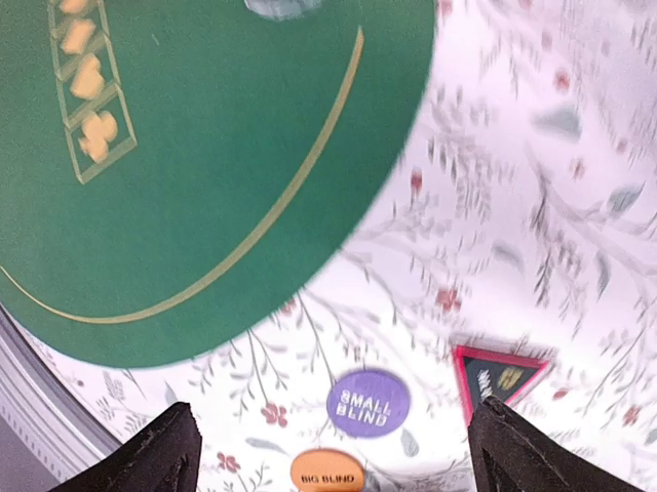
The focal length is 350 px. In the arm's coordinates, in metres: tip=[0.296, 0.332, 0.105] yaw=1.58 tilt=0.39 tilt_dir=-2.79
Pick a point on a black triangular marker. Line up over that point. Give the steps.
Black triangular marker: at (498, 376)
Going straight down, the gripper lands at: (357, 330)
Gap right in the picture ≈ 0.079 m
Gap up in the picture ≈ -0.029 m
Picture right, in the arm's axes = (cos(yaw), sin(yaw)) = (cos(1.58), sin(1.58)) = (-0.009, 1.000)
Picture up, in the arm's axes = (-sin(yaw), cos(yaw)) = (-1.000, -0.009)
Move = gap right × picture right + gap up × picture up = 0.079 × (-0.009, 1.000) + (-0.029) × (-1.000, -0.009) = (0.028, 0.079) m
Target = tip + move = (0.296, 0.332) + (0.028, 0.079) = (0.324, 0.411) m
Distance to move = √(0.028² + 0.079²) = 0.084 m
Lined up before the move (within 0.02 m)? 0.084 ≥ 0.02, so no
